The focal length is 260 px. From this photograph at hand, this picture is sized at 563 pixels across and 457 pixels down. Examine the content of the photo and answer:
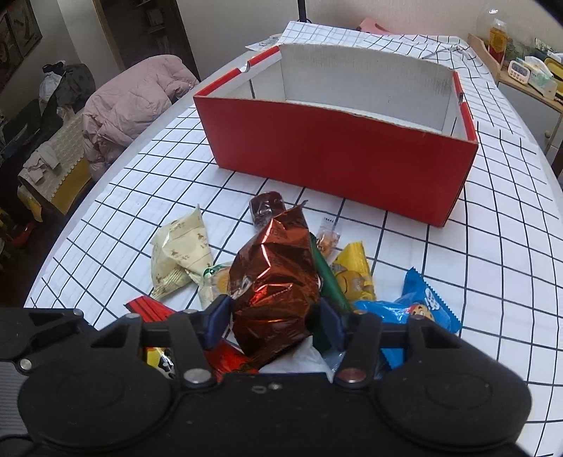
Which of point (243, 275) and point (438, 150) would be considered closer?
point (243, 275)

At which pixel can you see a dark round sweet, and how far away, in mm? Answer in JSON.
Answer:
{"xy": [266, 206], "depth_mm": 247}

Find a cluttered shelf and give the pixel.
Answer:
(521, 67)

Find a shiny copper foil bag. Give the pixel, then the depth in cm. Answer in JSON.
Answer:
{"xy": [278, 281], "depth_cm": 13.4}

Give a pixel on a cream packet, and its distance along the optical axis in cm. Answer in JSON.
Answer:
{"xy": [179, 253], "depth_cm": 22.5}

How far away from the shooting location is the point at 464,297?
19.0 centimetres

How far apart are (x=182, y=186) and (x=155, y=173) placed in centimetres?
7.0

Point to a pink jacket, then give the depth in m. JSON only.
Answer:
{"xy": [130, 105], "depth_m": 0.799}

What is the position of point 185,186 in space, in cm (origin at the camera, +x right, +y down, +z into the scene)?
(-11.9, -6.9, 32.3)

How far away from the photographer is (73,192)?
4.494 feet

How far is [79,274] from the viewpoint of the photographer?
267 millimetres

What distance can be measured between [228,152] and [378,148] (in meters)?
0.175

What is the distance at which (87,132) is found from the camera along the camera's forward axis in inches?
32.24

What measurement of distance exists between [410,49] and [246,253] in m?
0.826

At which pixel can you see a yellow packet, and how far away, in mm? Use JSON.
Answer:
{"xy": [352, 271], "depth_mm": 184}

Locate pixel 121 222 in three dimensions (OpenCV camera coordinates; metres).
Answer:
(-0.207, -0.024, 0.306)

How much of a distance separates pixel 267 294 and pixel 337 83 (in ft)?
1.210

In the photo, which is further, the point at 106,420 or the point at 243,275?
the point at 243,275

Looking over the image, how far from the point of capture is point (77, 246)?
297mm

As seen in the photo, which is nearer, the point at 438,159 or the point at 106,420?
the point at 106,420

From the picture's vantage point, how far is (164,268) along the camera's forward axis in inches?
8.71

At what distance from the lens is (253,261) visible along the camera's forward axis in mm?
140

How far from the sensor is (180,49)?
6.997 ft
